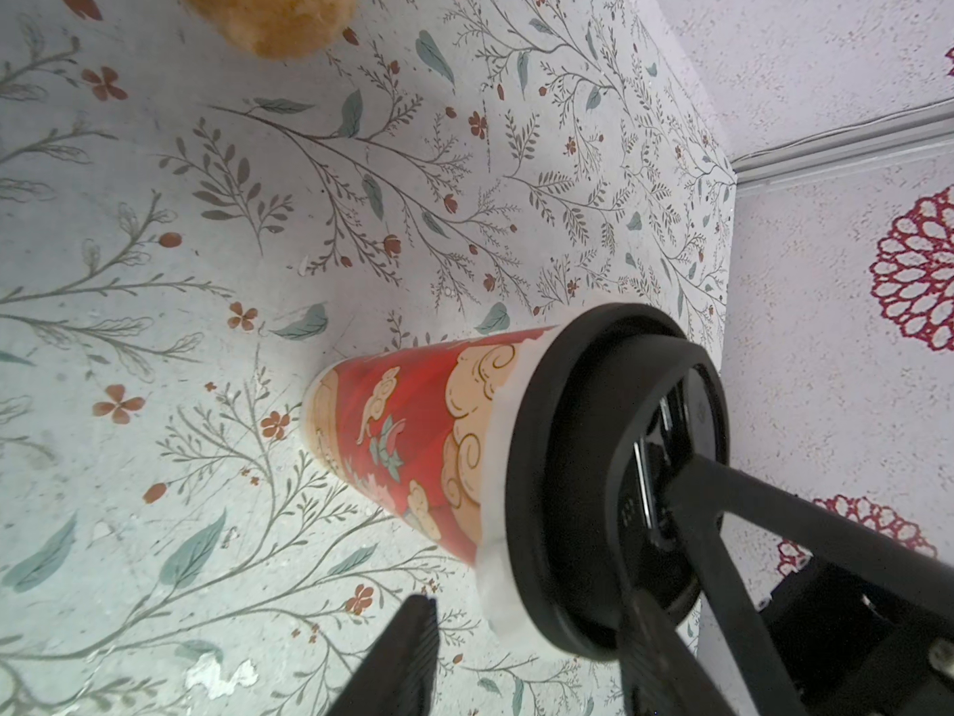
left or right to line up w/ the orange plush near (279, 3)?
Left.

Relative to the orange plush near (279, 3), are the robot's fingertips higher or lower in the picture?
Lower.

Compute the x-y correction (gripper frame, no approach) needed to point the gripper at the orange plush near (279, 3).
Left 93 millimetres, up 121 millimetres.

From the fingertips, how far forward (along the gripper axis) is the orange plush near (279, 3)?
139 millimetres.

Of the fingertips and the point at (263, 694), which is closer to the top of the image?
The fingertips.

